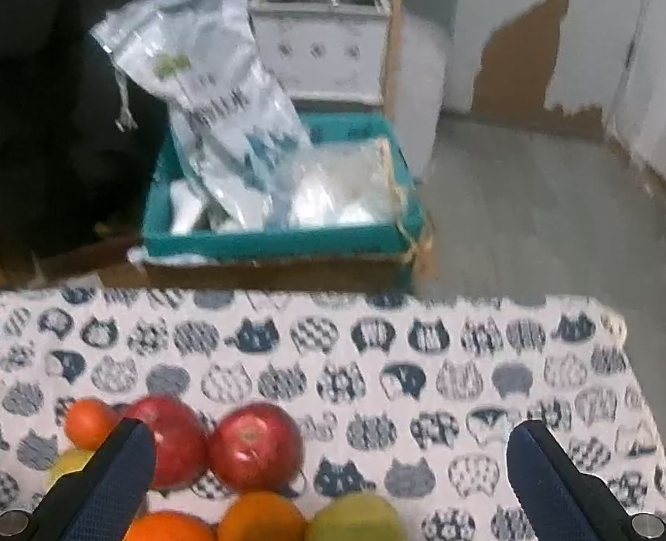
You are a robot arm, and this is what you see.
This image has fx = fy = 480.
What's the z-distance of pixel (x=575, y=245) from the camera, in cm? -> 117.2 centimetres
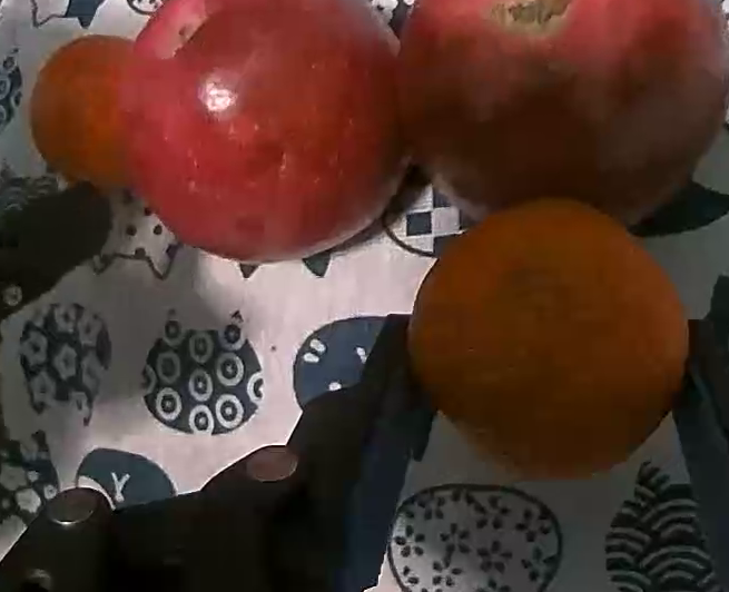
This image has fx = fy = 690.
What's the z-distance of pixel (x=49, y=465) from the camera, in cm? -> 20.4 centimetres
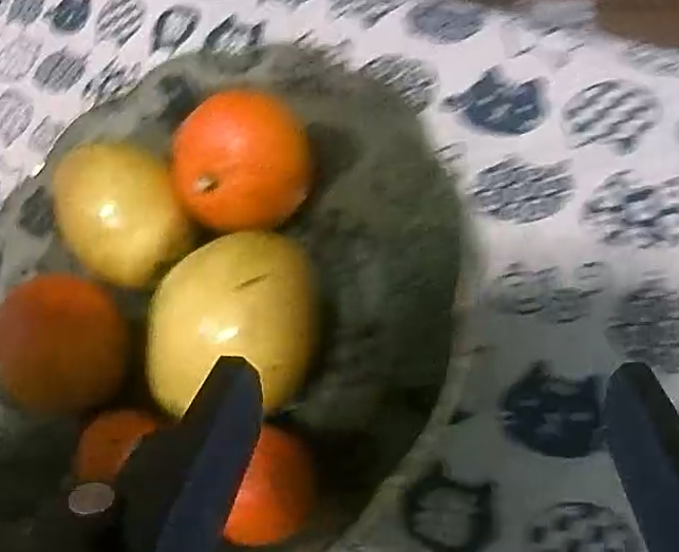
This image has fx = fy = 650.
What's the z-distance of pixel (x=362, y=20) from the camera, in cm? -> 32.1 centimetres
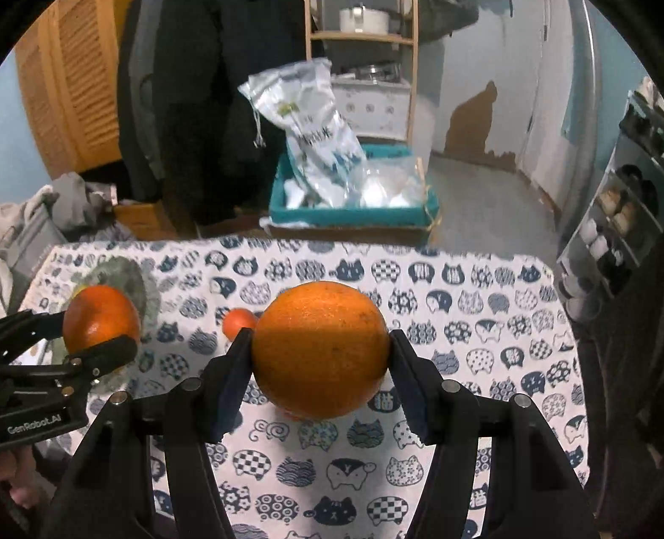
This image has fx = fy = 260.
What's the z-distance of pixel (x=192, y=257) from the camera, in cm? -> 37.6 centimetres
